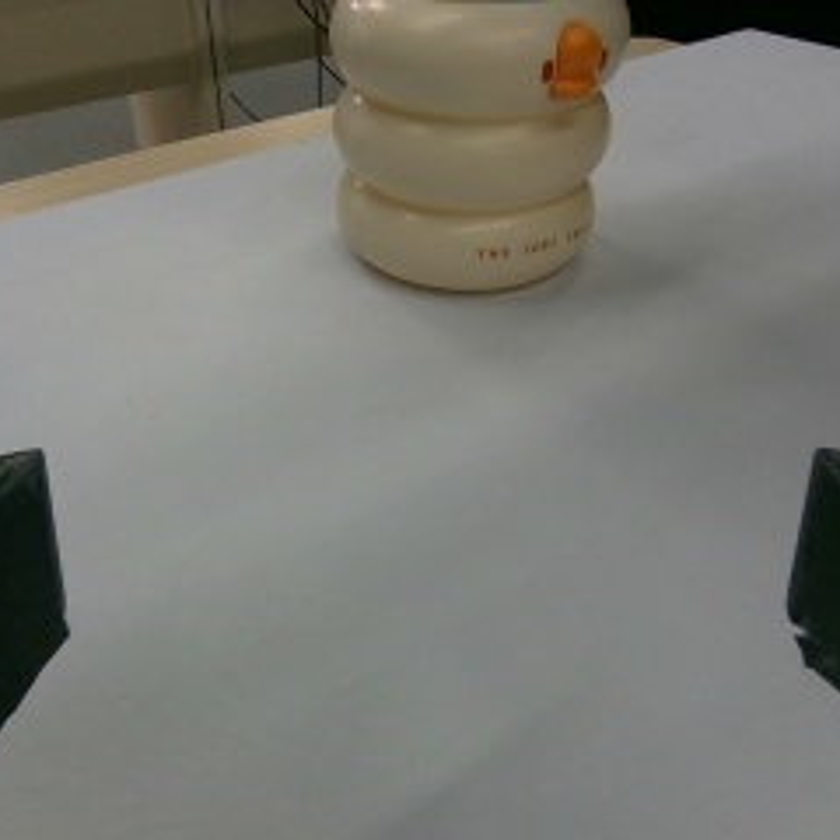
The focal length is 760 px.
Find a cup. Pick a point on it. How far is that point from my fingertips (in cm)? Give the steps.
Where the fingertips would meet: at (428, 470), depth: about 11.4 cm
Cup: at (481, 159), depth: about 26.0 cm
Ahead = object depth - fingertip depth = 26.0 - 11.4 = 14.6 cm
Right of the fingertips: about 3.1 cm
Down from the fingertips: about -9.7 cm
Distance = sqrt(ahead^2 + right^2 + down^2) = sqrt(14.6^2 + 3.1^2 + (-9.7)^2) = 17.8 cm
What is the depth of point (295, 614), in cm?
18.8
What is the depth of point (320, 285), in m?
0.308
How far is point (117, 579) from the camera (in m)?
0.195
